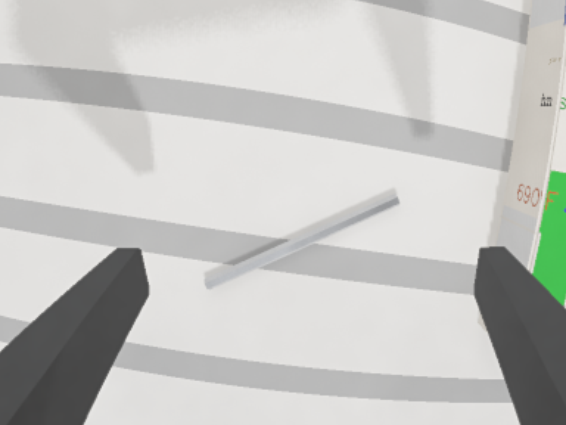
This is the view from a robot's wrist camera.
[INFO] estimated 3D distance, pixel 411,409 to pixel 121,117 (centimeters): 17
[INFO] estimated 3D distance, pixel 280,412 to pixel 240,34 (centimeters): 15
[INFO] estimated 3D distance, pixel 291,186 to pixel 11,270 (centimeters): 12
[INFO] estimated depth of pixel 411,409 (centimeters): 20
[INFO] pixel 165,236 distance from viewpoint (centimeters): 18
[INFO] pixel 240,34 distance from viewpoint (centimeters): 17
